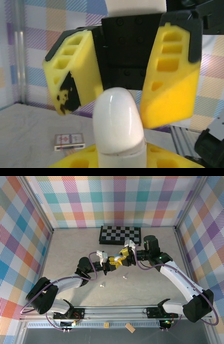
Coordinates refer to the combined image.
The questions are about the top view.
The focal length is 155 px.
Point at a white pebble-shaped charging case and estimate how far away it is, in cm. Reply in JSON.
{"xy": [118, 130], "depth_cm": 5.7}
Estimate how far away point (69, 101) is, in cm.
9.3
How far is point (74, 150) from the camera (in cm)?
44.8
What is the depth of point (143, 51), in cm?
13.2
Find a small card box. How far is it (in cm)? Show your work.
Pixel: (69, 141)
Edge pixels: (54, 142), (83, 140)
Apparent size = sqrt((83 - 54)^2 + (142 - 140)^2) = 29 px
Physical size: about 8.7 cm
Distance from the camera = focal length * physical size / apparent size = 155 * 8.7 / 29 = 46.5 cm
